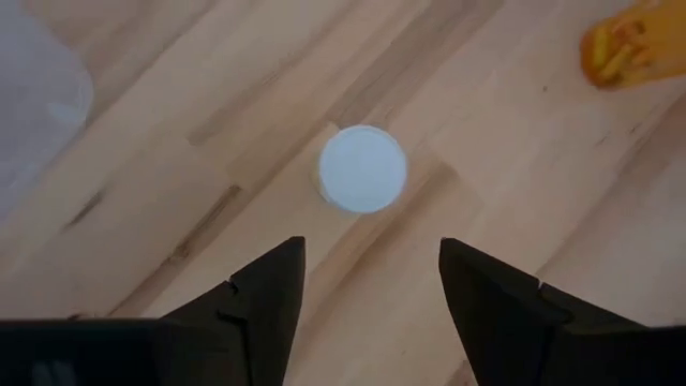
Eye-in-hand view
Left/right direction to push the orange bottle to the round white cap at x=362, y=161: left.
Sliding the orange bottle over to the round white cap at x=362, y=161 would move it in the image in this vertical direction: down.
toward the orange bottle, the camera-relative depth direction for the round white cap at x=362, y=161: farther
